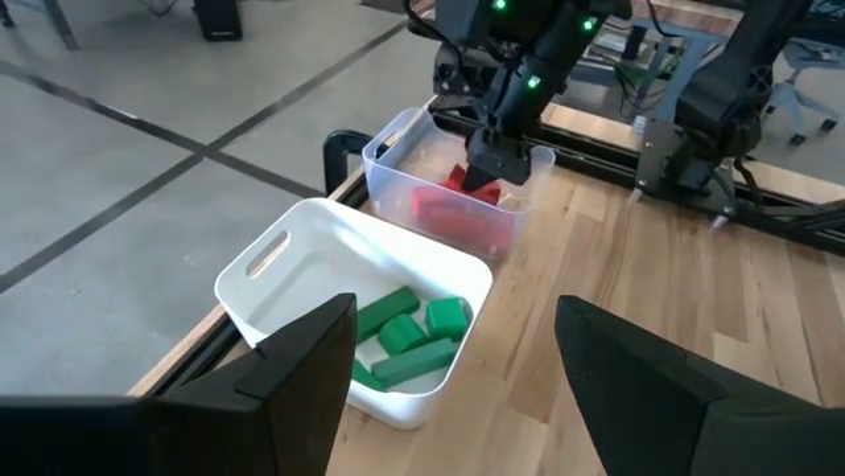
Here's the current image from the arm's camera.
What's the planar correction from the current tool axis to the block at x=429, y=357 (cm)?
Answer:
left by 0.7 / down by 15.7
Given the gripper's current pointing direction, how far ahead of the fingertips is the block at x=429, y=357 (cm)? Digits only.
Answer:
20.7
